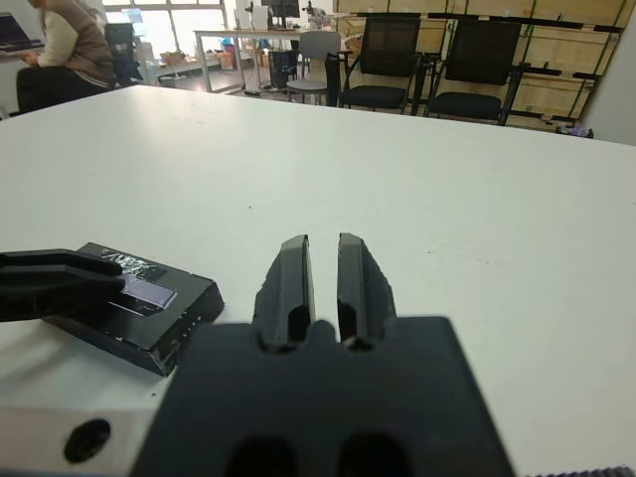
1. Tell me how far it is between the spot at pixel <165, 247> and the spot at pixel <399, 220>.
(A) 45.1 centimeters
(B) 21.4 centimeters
(B)
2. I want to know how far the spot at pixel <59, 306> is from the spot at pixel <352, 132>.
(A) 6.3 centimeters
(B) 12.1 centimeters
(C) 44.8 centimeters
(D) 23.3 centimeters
(C)
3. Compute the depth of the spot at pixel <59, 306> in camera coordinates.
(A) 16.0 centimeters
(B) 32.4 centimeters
(A)
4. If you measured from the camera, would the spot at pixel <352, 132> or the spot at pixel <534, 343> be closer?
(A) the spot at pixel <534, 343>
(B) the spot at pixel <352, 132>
(A)
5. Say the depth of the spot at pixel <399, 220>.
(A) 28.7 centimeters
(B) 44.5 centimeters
(A)
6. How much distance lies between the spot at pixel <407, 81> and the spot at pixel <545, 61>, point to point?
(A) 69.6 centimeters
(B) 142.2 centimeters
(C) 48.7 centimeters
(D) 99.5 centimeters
(D)
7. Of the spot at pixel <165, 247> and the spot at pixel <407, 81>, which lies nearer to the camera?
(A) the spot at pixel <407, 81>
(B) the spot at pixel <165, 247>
(B)
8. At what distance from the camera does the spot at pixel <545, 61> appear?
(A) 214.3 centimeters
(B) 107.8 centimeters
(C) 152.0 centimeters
(A)
